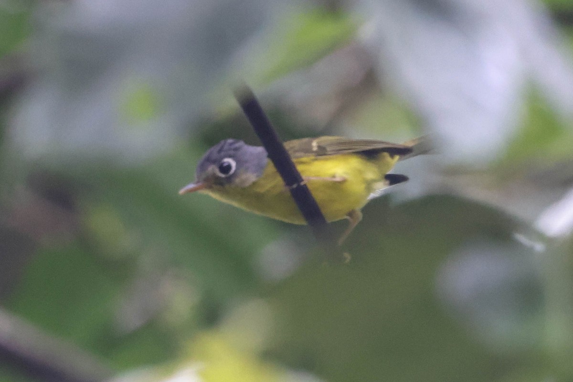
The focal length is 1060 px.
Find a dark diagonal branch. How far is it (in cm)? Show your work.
Pixel: (283, 164)
Endpoints: (240, 87), (330, 246)
Apparent size = √((330 − 240)² + (246 − 87)²) = 183 px
Actual size ≈ 6.3 cm
Depth = focal length × actual size ÷ apparent size = 1060 × 6.3 ÷ 183 = 36.5 cm
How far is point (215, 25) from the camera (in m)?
0.404
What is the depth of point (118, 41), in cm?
43.3
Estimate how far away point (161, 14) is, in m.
0.427
